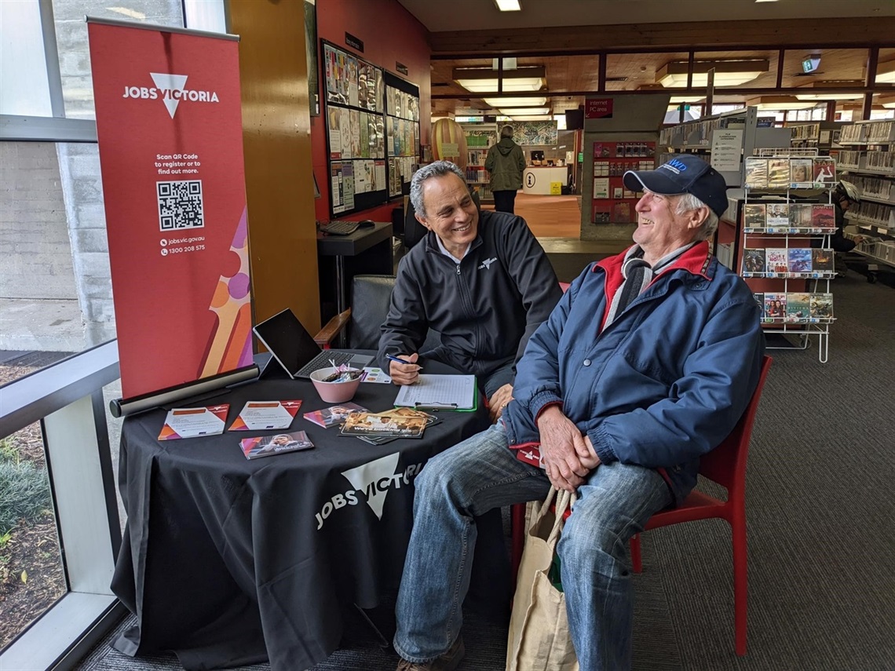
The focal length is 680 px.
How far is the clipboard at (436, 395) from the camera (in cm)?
194.7
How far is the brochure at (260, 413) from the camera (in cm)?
178.8
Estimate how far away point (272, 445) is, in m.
1.604
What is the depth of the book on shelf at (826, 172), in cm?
462.5
